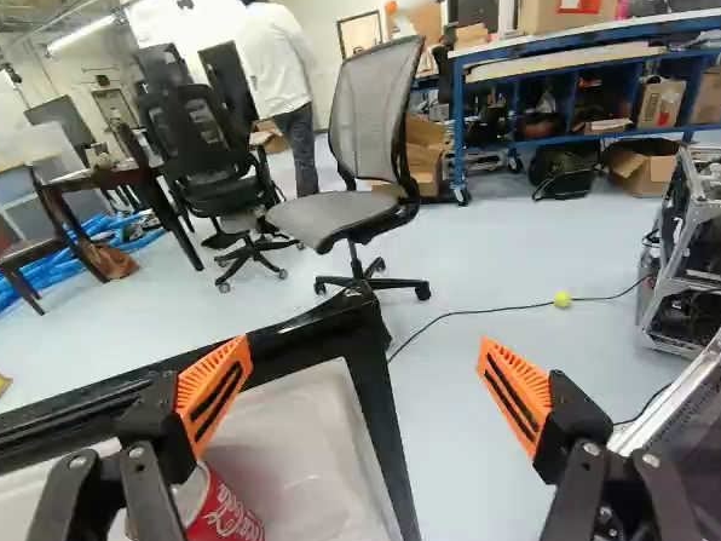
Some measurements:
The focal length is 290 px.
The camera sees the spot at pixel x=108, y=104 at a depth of 6284 millimetres.
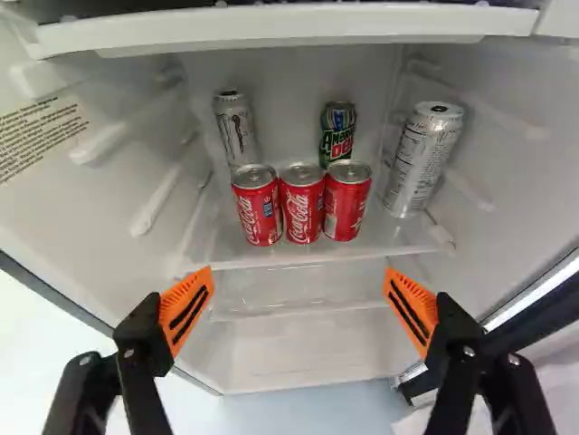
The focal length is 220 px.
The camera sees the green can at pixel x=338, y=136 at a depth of 392 millimetres.
